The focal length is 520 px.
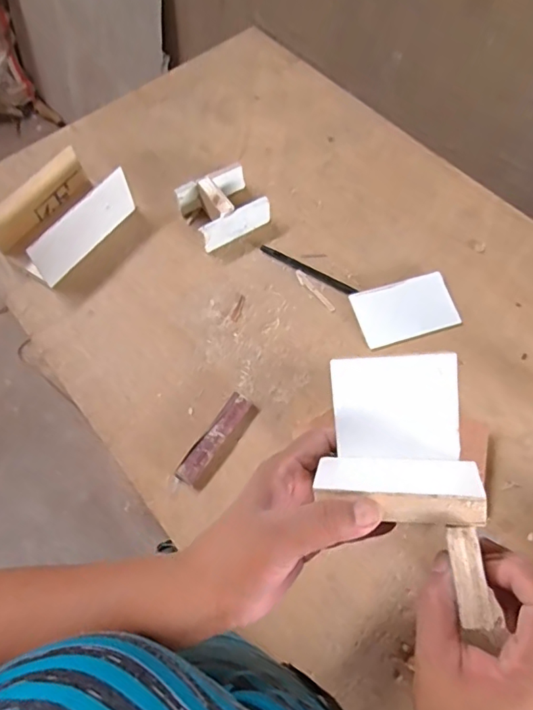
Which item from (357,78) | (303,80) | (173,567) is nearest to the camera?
(173,567)

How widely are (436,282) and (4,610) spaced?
0.477m

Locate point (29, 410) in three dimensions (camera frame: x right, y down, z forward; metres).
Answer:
(-0.622, 0.145, 1.372)

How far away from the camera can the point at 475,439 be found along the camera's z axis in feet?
1.555

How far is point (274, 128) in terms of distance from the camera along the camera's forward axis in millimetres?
695

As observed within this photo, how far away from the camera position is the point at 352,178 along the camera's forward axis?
0.648 meters

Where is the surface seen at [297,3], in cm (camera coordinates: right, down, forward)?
(5.4, -62.2, 92.4)

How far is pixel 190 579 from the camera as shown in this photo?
29.6 cm

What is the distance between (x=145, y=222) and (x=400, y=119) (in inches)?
19.07

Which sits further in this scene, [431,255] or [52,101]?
[52,101]

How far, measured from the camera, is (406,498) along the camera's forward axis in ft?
0.899

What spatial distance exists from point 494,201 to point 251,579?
0.535m

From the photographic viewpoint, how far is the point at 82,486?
48.52 inches

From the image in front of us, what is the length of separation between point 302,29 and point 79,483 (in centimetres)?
106.2

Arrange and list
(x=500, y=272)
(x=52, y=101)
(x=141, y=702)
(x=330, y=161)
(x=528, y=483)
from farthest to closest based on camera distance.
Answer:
1. (x=52, y=101)
2. (x=330, y=161)
3. (x=500, y=272)
4. (x=528, y=483)
5. (x=141, y=702)

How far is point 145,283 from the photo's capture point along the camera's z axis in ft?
1.958

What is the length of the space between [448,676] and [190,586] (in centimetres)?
14.3

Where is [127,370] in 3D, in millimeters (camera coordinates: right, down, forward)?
(-145, 16, 545)

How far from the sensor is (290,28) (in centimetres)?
96.0

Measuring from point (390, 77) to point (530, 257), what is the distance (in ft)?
1.447

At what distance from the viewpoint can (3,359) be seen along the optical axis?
1449mm

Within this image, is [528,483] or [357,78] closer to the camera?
[528,483]
